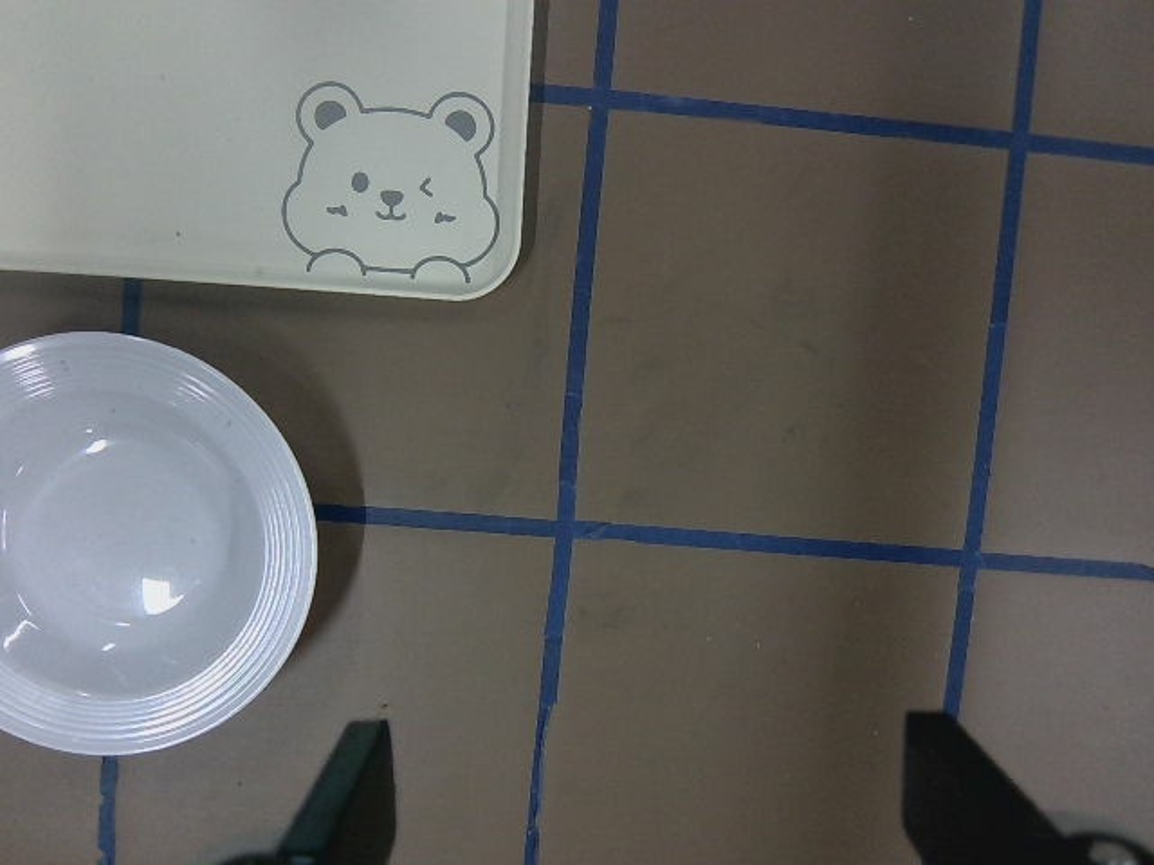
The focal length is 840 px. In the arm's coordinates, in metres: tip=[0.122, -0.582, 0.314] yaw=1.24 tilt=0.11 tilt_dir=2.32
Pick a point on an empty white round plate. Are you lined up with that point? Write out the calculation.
Empty white round plate: pixel (125, 541)
Spot straight below the gripper: (576, 524)
Error right in the picture ≈ -0.249 m
Error up in the picture ≈ -0.001 m
Picture right, in the arm's axes = (cos(yaw), sin(yaw)) = (cos(1.24), sin(1.24)) = (0.325, 0.946)
Picture up, in the arm's axes = (-sin(yaw), cos(yaw)) = (-0.946, 0.325)
Move = error right × picture right + error up × picture up = -0.249 × (0.325, 0.946) + (-0.001) × (-0.946, 0.325) = (-0.080, -0.236) m
Goal = tip + move = (0.122, -0.582) + (-0.080, -0.236) = (0.042, -0.818) m
Length of the move = √((-0.080)² + (-0.236)²) = 0.249 m
Lined up (within 0.02 m)? 0.249 ≥ 0.02, so no
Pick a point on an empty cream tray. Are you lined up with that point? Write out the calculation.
Empty cream tray: pixel (183, 125)
Spot straight below the gripper: (576, 524)
Error right in the picture ≈ -0.206 m
Error up in the picture ≈ 0.222 m
Picture right, in the arm's axes = (cos(yaw), sin(yaw)) = (cos(1.24), sin(1.24)) = (0.325, 0.946)
Picture up, in the arm's axes = (-sin(yaw), cos(yaw)) = (-0.946, 0.325)
Move = error right × picture right + error up × picture up = -0.206 × (0.325, 0.946) + 0.222 × (-0.946, 0.325) = (-0.277, -0.123) m
Goal = tip + move = (0.122, -0.582) + (-0.277, -0.123) = (-0.155, -0.705) m
Length of the move = √((-0.277)² + (-0.123)²) = 0.303 m
Lined up (within 0.02 m)? 0.303 ≥ 0.02, so no
